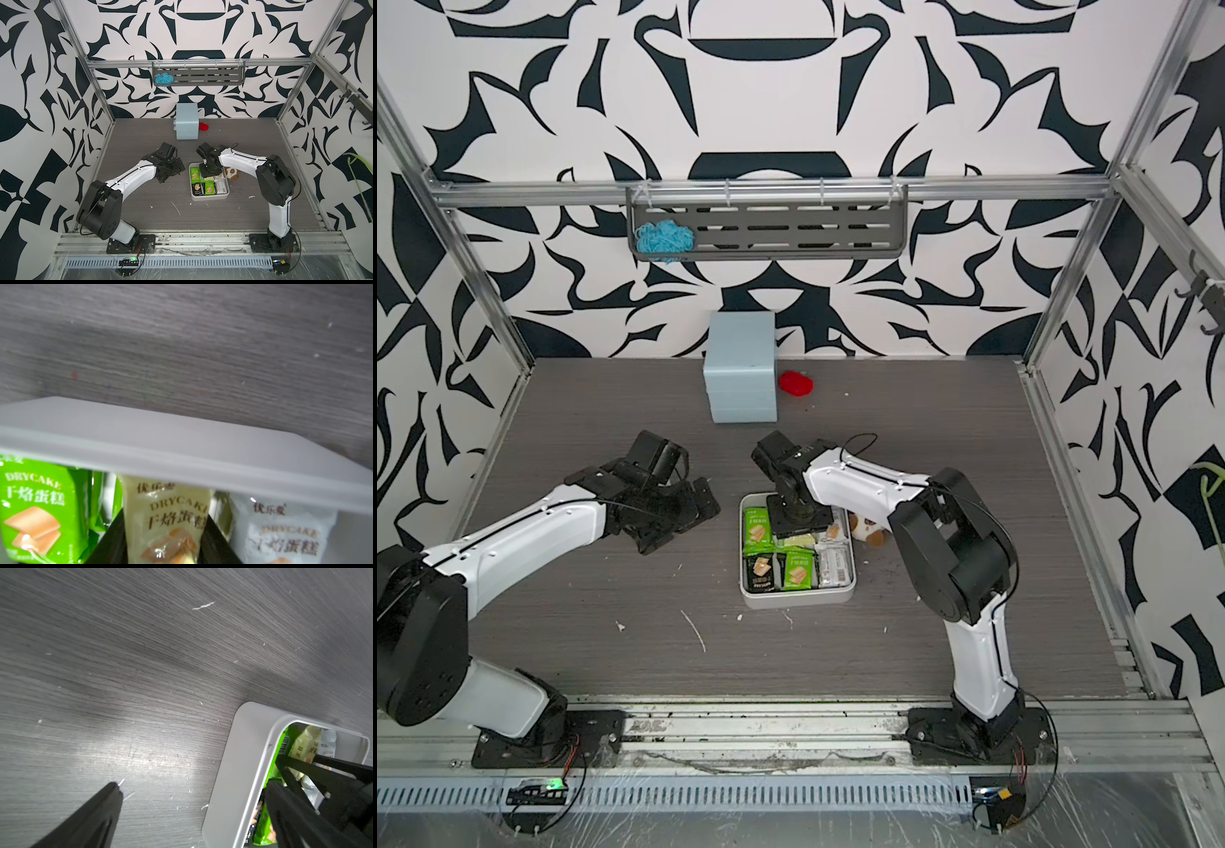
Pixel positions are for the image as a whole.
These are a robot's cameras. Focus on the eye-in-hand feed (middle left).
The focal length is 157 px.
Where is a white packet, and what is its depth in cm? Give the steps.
Pixel: (286, 533)
Edge pixels: (235, 527), (328, 541)
Apparent size = √((328 - 235)² + (541 - 527)²) = 94 px
True size ≈ 4.3 cm
Distance from the camera = focal length × true size / apparent size = 157 × 4.3 / 94 = 7.2 cm
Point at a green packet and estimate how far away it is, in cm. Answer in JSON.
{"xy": [34, 509], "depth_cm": 7.8}
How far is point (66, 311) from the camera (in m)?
0.09
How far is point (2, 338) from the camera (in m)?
0.09
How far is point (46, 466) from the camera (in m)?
0.07
